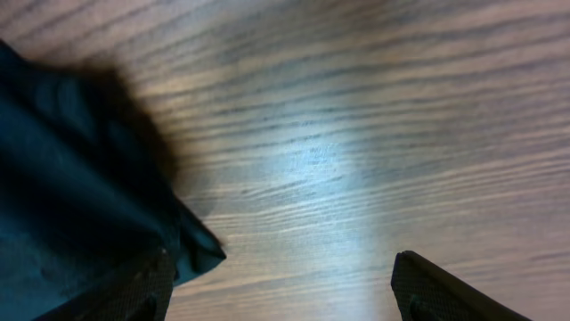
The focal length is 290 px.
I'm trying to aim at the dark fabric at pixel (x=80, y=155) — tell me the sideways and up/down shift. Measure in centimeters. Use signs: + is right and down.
(-7.9, -2.6)

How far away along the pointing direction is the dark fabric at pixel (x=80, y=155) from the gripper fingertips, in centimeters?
3.0

